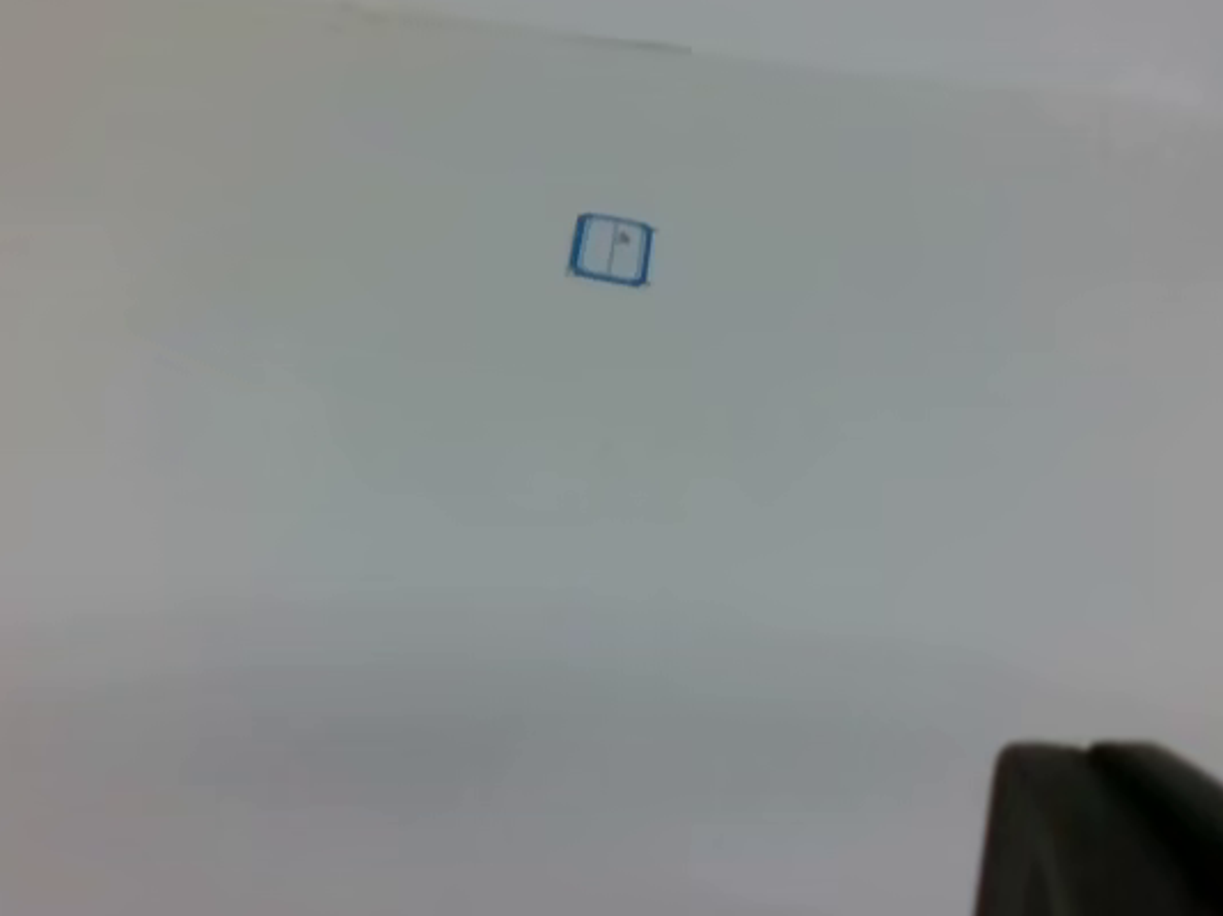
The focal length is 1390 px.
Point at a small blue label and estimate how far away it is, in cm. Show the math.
Location: (614, 246)
Edge pixels: (573, 243), (652, 257)
Size in pixels = sqrt((652 - 573)**2 + (257 - 243)**2) = 80 px
Physical size ~ 2.6 cm
Distance = focal length * physical size / size in pixels = 1390 * 2.6 / 80 = 45.2 cm
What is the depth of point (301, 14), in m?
0.53
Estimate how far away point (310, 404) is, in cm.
37.4
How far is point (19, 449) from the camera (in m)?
0.34
